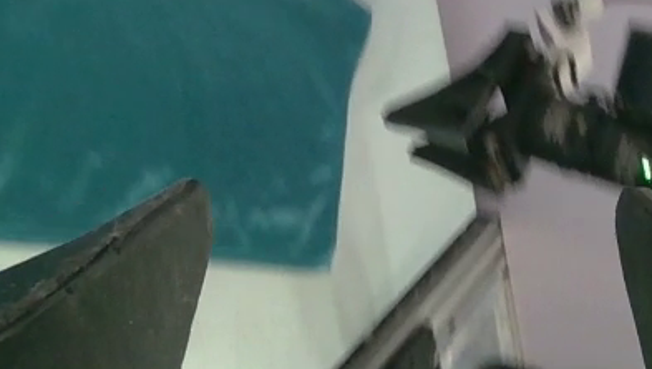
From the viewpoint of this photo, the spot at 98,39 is 17.2 inches away.
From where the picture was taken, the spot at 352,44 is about 25.3 inches away.
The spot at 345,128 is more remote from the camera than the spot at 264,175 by 3.4 inches.
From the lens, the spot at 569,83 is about 21.4 inches away.
